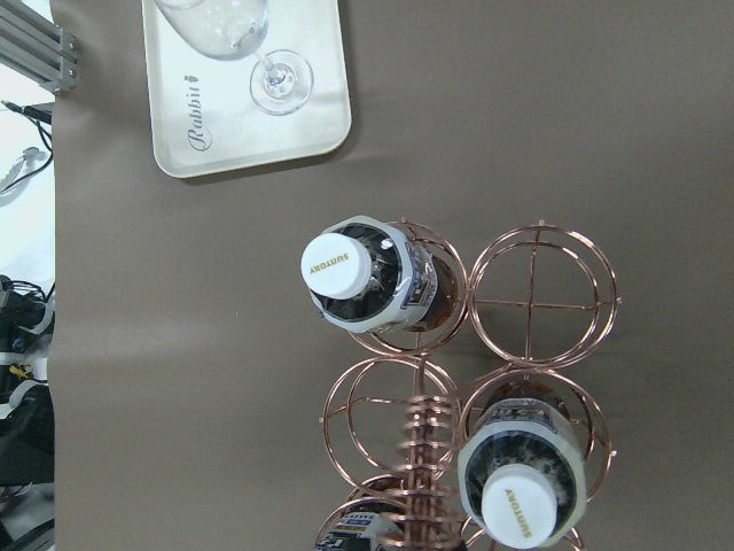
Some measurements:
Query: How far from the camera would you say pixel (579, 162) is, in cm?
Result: Its depth is about 49.2 cm.
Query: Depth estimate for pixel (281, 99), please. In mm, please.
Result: Estimated at 540 mm.
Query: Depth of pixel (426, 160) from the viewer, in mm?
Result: Close to 518 mm.
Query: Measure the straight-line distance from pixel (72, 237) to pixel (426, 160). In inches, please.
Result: Looks like 15.5 in.
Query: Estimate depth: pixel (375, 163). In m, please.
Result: 0.527 m or so.
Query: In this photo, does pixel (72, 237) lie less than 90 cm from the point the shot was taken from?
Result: yes
